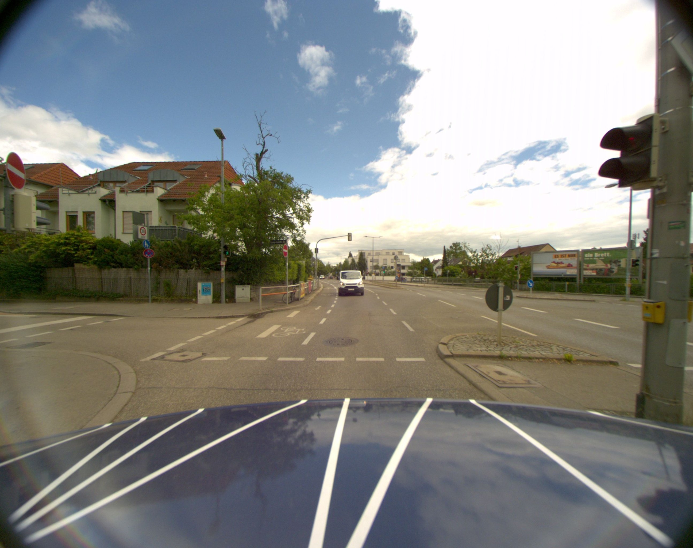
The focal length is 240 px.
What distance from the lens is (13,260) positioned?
11.2 m

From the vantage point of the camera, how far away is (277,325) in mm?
8321

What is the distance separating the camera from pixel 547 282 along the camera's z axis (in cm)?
2624

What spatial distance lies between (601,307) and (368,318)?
1208cm

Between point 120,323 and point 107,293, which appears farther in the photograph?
point 107,293

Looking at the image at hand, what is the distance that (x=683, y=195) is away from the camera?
2074 mm

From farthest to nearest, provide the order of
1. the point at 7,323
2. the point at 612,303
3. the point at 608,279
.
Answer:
the point at 608,279
the point at 612,303
the point at 7,323

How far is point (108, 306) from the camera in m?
11.0

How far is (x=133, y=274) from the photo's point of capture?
11775mm

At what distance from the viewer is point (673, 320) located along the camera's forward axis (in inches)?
340

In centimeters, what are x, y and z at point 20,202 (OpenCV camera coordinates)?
(-536, -121, 399)

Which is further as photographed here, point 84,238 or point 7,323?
point 84,238

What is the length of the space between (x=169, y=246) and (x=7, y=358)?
8.22m

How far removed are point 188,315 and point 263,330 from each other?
436cm

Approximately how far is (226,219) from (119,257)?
5976 millimetres

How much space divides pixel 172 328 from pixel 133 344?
5.72 ft

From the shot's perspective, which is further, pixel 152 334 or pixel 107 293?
pixel 107 293

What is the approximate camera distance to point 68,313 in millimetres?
9436

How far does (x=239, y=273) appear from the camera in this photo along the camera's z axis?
12.6 meters

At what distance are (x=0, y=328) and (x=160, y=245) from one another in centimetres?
614

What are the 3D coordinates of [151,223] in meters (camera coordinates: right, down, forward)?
(-12.42, -3.34, 15.41)

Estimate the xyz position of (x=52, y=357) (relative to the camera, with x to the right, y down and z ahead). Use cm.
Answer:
(-607, 165, 500)

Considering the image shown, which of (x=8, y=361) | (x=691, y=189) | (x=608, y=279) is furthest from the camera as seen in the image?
(x=608, y=279)
